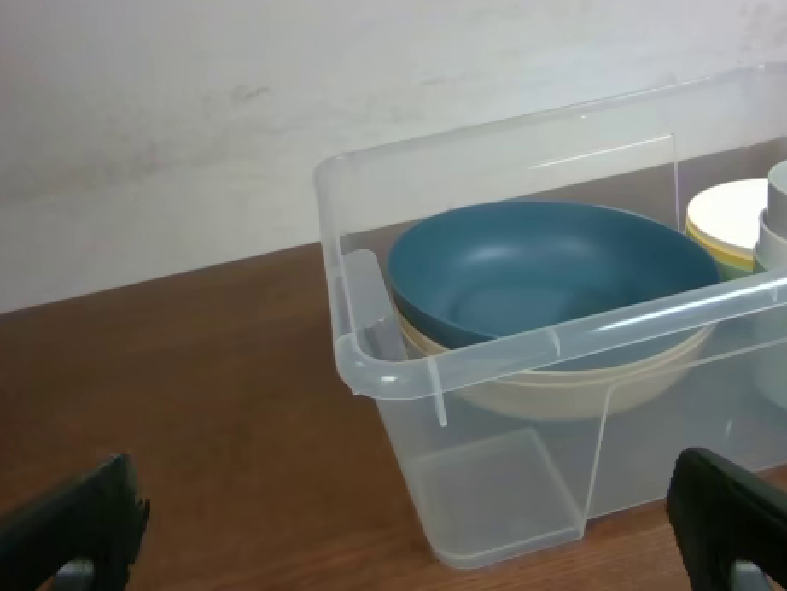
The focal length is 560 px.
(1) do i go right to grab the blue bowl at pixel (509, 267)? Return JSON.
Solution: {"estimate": true}
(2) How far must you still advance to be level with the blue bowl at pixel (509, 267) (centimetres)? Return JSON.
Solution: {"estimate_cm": 31.8}
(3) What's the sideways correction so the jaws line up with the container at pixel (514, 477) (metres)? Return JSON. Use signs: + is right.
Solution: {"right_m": 0.044}
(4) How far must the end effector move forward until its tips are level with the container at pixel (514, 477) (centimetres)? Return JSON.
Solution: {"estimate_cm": 10.5}
